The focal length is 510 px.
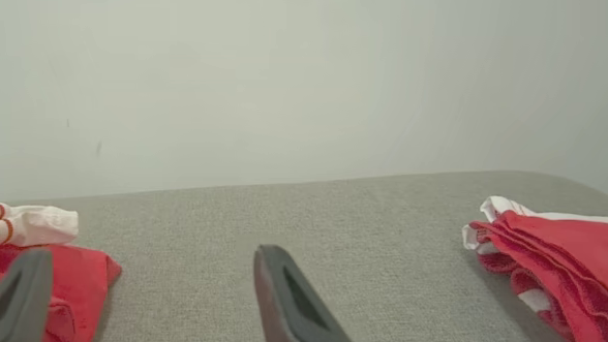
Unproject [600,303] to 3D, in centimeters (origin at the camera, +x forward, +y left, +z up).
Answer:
(26.1, -13.3, -6.2)

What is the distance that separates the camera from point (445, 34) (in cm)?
64.0

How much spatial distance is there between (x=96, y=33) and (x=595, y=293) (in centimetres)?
52.4

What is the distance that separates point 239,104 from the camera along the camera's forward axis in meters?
0.624

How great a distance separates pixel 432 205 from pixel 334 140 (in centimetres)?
23.1

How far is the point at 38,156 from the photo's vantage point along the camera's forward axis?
1.963 feet

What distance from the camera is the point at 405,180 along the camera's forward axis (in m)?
0.503

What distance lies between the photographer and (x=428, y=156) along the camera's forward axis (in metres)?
0.685

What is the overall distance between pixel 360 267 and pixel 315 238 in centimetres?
4.7

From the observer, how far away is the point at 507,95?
26.55 inches

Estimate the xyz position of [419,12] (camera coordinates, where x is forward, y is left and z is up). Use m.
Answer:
(0.627, -0.118, 0.169)

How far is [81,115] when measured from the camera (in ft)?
1.945

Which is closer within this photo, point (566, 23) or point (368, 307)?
point (368, 307)

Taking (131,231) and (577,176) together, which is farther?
(577,176)

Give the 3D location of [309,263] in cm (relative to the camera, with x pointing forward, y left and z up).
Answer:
(34.6, -0.4, -6.2)

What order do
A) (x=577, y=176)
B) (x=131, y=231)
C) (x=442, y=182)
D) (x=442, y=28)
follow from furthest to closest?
(x=577, y=176) > (x=442, y=28) > (x=442, y=182) > (x=131, y=231)

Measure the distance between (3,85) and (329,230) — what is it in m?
0.441

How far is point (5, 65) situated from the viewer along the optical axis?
0.558 meters

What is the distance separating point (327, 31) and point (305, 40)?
0.082 ft

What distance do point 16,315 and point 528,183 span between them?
517 mm

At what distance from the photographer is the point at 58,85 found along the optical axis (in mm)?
577

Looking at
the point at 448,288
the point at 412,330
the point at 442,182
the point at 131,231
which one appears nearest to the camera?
the point at 412,330

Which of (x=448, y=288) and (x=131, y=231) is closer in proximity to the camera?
(x=448, y=288)
